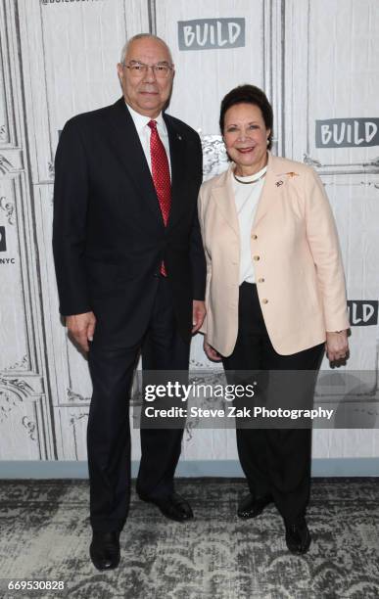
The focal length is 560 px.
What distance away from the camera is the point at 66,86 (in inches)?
100

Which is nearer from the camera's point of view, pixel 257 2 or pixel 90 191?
pixel 90 191

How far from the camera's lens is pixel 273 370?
219 cm

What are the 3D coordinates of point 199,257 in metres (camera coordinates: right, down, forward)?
(0.04, -0.17, 2.35)

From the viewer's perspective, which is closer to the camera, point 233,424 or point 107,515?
point 107,515

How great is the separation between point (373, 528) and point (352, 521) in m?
0.09

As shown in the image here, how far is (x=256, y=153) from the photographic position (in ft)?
6.84

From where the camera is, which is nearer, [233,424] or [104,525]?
[104,525]

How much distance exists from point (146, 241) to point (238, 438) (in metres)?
0.97

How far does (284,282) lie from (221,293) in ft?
0.85

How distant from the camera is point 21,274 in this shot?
2.75 metres

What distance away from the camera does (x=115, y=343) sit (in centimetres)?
214

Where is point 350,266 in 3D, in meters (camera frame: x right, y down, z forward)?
(0.77, -0.16, 2.69)

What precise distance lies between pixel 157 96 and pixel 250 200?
52 cm

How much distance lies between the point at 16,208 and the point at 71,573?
162 centimetres

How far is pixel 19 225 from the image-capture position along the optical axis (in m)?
2.69

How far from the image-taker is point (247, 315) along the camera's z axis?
215cm

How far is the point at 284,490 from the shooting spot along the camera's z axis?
225cm

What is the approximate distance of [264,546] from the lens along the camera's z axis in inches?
88.9

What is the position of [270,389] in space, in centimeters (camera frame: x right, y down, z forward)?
(33, 36, 227)

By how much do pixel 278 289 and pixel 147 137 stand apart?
0.77m
